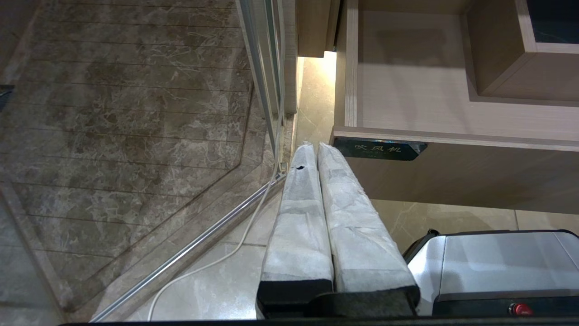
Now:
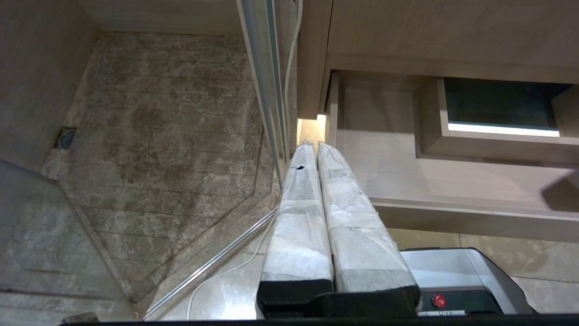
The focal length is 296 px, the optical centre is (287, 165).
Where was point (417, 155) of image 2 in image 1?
[471, 98]
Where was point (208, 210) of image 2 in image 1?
[179, 187]
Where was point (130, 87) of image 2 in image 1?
[87, 36]
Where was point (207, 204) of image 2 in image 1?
[178, 179]
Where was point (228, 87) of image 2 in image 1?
[209, 35]
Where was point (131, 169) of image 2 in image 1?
[82, 135]
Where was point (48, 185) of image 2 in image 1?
out of view
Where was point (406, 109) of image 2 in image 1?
[452, 34]
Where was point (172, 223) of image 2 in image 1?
[131, 204]
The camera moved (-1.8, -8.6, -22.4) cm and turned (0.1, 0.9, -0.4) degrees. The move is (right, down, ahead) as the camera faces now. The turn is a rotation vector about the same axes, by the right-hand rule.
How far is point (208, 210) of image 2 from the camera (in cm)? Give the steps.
Same point in image 1: (179, 187)
Lens distortion: small
Corrected for the turn = (179, 187) rotated by (-0.1, -0.9, 0.4) degrees = (174, 187)
Parallax in x = 174 - 208 = -34 px
Pixels from centre = 174 - 287 = -113 px
Depth = (focal length * move right - pixels from centre * move ahead) / parallax = (296 * (-1.8) - (-113) * (-22.4)) / (-34) = (-532.8 - 2531.2) / (-34) = -3064 / (-34) = 90.1 cm
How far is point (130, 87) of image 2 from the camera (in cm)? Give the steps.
Same point in image 1: (87, 36)
Lens distortion: small
Corrected for the turn = (87, 36) rotated by (-0.1, -0.9, 0.4) degrees = (81, 34)
Parallax in y = 34 - 87 = -53 px
Pixels from centre = 34 - 165 = -131 px
Depth = (focal length * move down - pixels from centre * move ahead) / parallax = (296 * (-8.6) - (-131) * (-22.4)) / (-53) = (-2545.6 - 2934.4) / (-53) = -5480 / (-53) = 103.4 cm
